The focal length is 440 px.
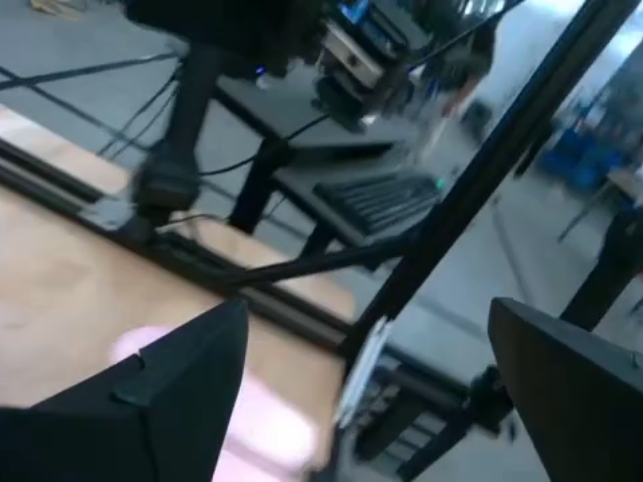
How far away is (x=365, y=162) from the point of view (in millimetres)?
1126

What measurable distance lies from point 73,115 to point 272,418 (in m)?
2.497

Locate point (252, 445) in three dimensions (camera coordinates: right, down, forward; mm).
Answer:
(-73, 216, 457)

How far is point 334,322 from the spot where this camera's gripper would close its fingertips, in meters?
0.592

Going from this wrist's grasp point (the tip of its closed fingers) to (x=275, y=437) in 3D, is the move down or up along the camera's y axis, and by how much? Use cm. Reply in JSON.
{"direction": "down", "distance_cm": 19.6}

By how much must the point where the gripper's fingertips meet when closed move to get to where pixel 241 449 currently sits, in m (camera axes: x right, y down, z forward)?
(-0.097, 0.199, 0.344)

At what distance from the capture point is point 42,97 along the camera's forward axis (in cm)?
242.4

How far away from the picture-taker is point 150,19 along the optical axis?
0.170 metres

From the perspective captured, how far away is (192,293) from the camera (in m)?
0.633

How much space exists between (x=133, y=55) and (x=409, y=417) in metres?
3.589

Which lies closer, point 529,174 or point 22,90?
point 22,90

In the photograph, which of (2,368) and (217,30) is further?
(2,368)

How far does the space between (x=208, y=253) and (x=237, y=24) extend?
516 millimetres

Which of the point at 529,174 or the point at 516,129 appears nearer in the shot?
the point at 516,129

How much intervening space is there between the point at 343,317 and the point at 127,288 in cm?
32.8

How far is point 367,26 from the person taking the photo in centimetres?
20.3

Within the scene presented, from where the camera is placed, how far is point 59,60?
2.788 metres

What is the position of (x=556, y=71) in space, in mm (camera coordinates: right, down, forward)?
(239, -172, 431)

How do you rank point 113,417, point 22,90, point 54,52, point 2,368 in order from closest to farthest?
point 113,417 → point 2,368 → point 22,90 → point 54,52

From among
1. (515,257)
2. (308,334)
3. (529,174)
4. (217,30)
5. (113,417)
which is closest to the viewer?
(113,417)

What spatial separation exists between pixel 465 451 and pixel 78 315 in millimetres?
1788

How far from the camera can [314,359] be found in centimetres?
64.3

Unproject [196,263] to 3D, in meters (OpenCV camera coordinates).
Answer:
(-0.186, 0.033, 0.651)

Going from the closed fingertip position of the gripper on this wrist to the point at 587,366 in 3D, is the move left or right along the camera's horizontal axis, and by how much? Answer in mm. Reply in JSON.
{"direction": "right", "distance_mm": 31}

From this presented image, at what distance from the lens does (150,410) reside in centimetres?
6.1

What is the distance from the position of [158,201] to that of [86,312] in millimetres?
168

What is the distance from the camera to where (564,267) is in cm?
429.6
